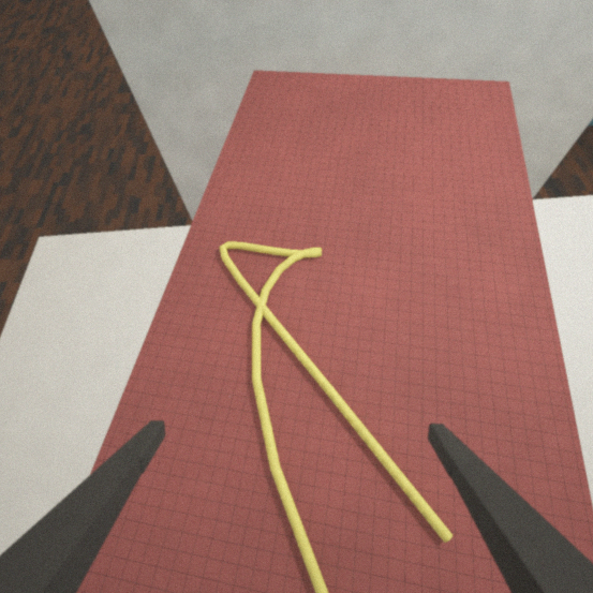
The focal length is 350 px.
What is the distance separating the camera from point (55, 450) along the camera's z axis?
23.4cm

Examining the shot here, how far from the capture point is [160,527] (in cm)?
21.0

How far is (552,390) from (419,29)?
0.53m

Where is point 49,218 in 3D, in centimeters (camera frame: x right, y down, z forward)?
(-96.4, -30.5, 135.3)

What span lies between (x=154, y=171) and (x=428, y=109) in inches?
52.57

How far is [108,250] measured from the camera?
0.32 metres

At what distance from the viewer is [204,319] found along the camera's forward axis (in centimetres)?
27.6

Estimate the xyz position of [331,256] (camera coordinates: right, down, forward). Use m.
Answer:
(0.030, -0.034, 0.299)

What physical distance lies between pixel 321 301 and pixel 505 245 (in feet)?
0.55

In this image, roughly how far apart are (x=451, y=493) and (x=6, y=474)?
28.7 centimetres

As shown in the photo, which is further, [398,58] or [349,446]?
[398,58]

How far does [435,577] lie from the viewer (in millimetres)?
191

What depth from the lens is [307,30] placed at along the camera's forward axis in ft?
1.66

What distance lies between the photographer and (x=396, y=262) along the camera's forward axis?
0.29 metres

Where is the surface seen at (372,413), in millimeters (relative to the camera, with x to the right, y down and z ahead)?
(52, 80, 235)

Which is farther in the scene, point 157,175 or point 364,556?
point 157,175

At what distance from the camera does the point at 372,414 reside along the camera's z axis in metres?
0.23

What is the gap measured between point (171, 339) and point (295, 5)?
1.611ft

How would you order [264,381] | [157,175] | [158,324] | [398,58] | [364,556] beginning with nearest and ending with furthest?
1. [364,556]
2. [264,381]
3. [158,324]
4. [398,58]
5. [157,175]

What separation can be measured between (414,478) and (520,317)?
145 millimetres

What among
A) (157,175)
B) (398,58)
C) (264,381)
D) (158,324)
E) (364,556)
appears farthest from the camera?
(157,175)

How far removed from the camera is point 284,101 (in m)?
0.41

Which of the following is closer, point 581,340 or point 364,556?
point 364,556
